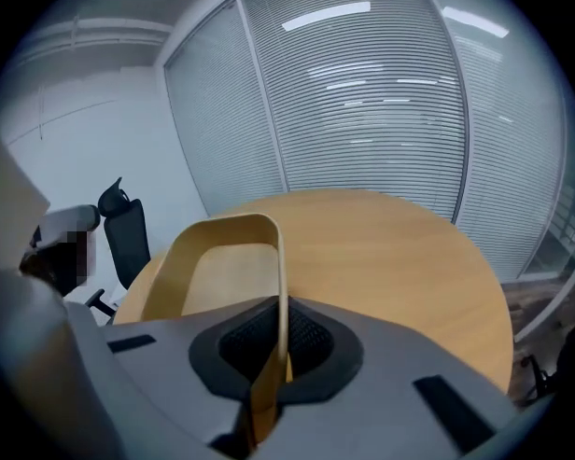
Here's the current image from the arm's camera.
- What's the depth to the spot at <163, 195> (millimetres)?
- 1159mm
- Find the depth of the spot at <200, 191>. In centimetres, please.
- 142.3cm
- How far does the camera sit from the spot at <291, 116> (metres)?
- 0.677m
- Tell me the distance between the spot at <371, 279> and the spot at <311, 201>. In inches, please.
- 17.6in
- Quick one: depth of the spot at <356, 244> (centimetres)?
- 30.4cm
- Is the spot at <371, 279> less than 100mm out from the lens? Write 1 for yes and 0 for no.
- 0
